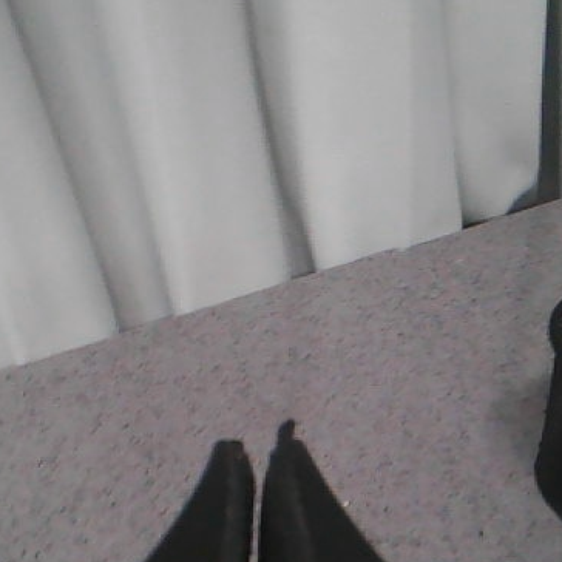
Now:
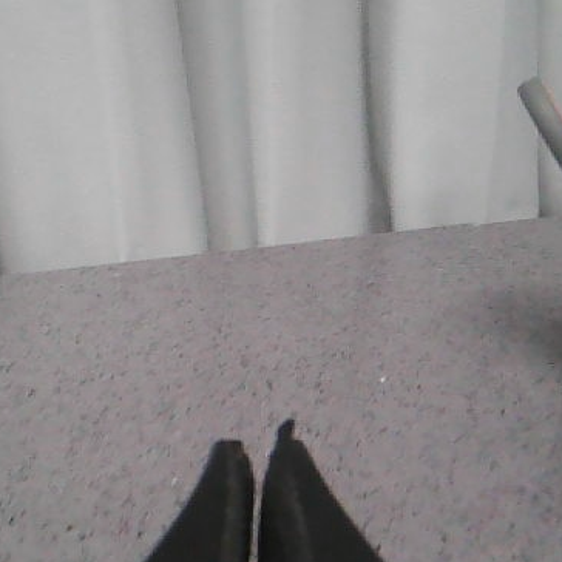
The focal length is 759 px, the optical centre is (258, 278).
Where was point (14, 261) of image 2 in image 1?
out of view
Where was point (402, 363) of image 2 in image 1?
[361, 474]
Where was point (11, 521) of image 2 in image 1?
out of view
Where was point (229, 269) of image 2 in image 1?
[146, 356]
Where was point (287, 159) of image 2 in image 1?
[193, 219]
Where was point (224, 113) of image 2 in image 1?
[113, 177]
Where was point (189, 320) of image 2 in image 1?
[113, 447]
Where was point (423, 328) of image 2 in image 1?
[375, 415]
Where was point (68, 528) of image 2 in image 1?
out of view
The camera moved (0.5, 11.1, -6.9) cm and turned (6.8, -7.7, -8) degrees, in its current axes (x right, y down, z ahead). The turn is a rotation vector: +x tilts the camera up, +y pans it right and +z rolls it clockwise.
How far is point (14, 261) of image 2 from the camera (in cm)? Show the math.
In image 1: out of view, so can't triangulate
Depth ≈ 58.8 cm
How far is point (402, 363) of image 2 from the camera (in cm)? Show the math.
In image 1: (361, 474)
Lens distortion: small
Corrected for the turn = (361, 474) rotated by (-6.8, 7.7, 8) degrees = (437, 601)
Disparity in y = 601 − 363 = 238 px
Pixels from centre = 601 − 278 = 323 px
Depth = (focal length × move down − pixels from centre × move ahead) ÷ disparity = (759 × 11.1 − 323 × (-6.9)) ÷ 238 = (8424.9 − (-2228.7)) ÷ 238 = 10653.6 ÷ 238 = 44.8 cm
